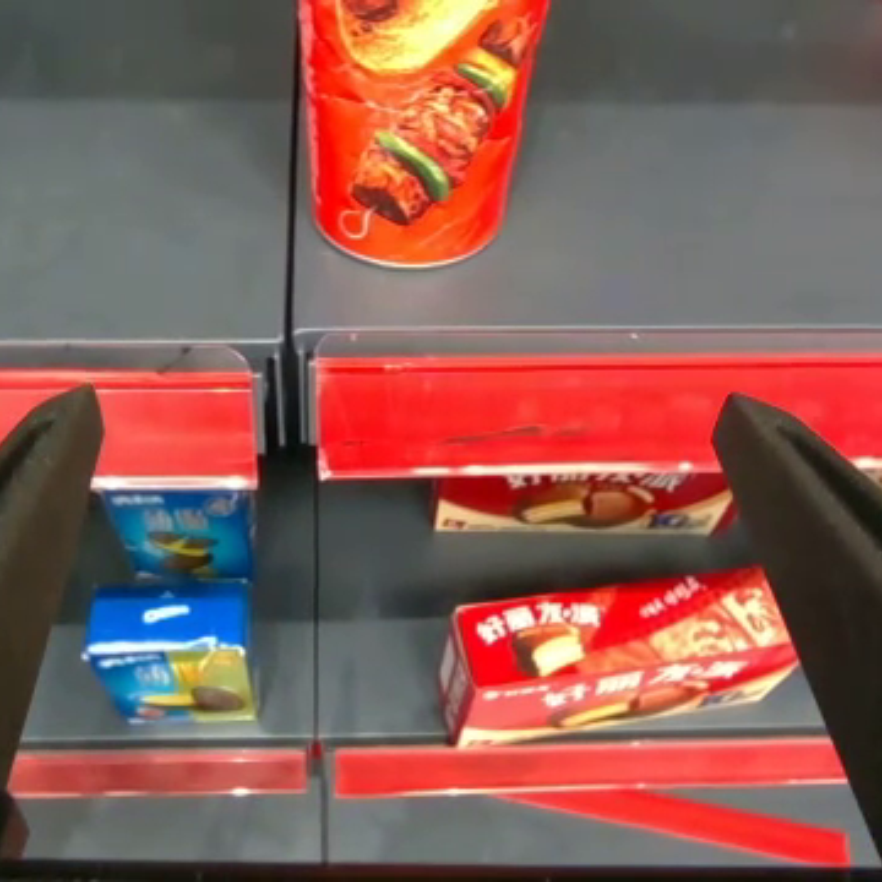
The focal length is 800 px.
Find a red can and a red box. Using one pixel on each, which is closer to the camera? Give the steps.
Red can: pixel (417, 62), depth ≈ 21.1 cm
Red box: pixel (581, 660), depth ≈ 49.7 cm
Comparison: 21.1 < 49.7
Answer: red can
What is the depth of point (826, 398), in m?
0.253
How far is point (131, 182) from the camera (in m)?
0.295
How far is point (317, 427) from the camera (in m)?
0.254
